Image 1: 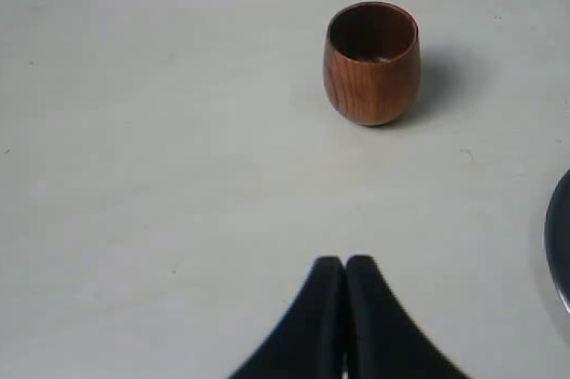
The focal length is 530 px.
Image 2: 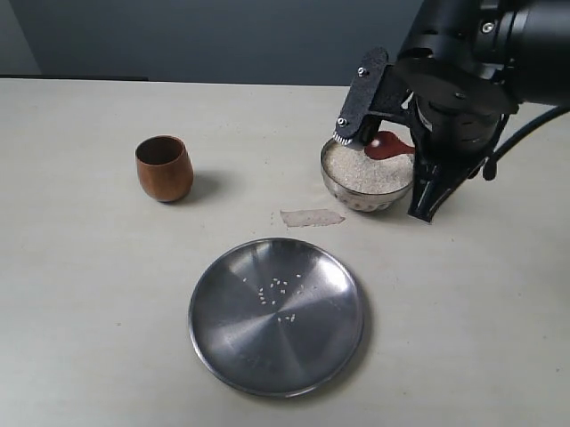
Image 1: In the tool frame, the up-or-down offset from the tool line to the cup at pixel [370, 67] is 0.002 meters up.
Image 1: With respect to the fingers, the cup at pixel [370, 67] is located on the right.
